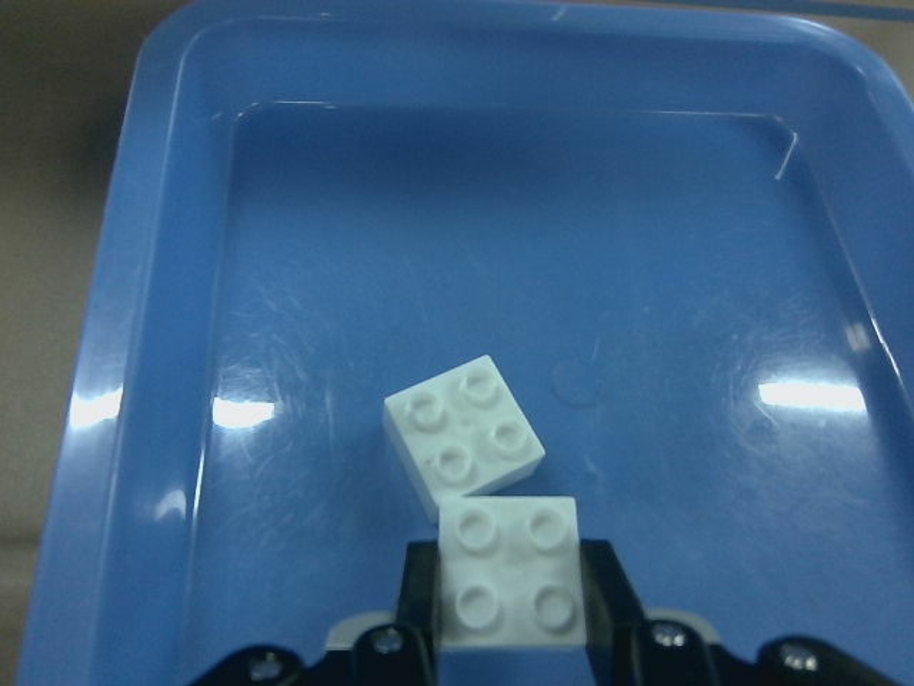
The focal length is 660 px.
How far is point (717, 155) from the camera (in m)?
0.26
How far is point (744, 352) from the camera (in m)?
0.22
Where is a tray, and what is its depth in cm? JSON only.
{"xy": [649, 207], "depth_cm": 24.1}
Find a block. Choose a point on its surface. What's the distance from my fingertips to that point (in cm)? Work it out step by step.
Where the fingertips would meet: at (508, 582), depth: about 16.0 cm
Block: at (511, 593), depth: about 14.2 cm
Forward = object depth - fingertip depth = 14.2 - 16.0 = -1.8 cm
Right of the fingertips: about -0.1 cm
Down from the fingertips: about -0.4 cm
Total distance = sqrt(forward^2 + right^2 + down^2) = sqrt((-1.8)^2 + (-0.1)^2 + (-0.4)^2) = 1.8 cm
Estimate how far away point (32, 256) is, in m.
0.21
